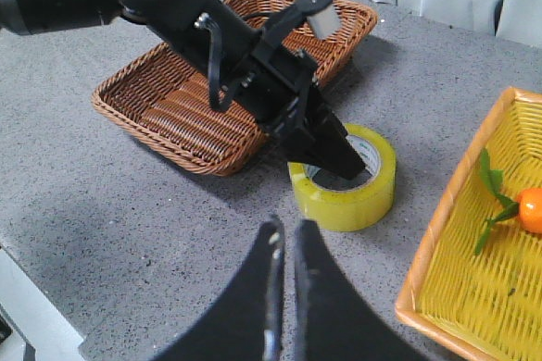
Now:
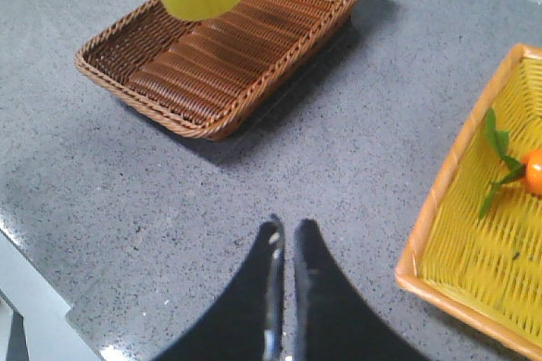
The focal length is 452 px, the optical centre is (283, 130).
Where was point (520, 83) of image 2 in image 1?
[512, 124]
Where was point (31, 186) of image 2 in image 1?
[47, 220]
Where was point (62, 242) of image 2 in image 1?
[76, 275]
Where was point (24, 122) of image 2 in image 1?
[41, 157]
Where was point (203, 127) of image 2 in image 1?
[212, 164]
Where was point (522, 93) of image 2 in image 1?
[514, 134]
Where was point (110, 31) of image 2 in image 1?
[125, 71]
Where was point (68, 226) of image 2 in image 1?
[81, 259]
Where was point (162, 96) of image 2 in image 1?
[173, 133]
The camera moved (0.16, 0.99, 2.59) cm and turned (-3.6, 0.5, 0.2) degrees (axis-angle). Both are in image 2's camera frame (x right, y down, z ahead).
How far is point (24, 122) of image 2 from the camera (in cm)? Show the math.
Same point in image 1: (41, 157)
Lens distortion: small
Corrected for the turn = (41, 157) rotated by (3.6, -0.5, -0.2) degrees = (36, 129)
Parallax in x = 36 − 24 = 12 px
Pixels from centre = 36 − 283 = -247 px
Depth = (focal length × move right − pixels from centre × move ahead) / parallax = (452 × 0.16 − (-247) × 2.59) / 12 = (72.32 − (-639.73)) / 12 = 712.05 / 12 = 59.3 cm
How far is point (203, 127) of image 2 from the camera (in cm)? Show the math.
Same point in image 1: (212, 164)
Lens distortion: small
Corrected for the turn = (212, 164) rotated by (3.6, -0.5, -0.2) degrees = (208, 136)
Parallax in y = 136 − 127 = 9 px, too small to triangulate
Depth by eye ≈ 44.5 cm
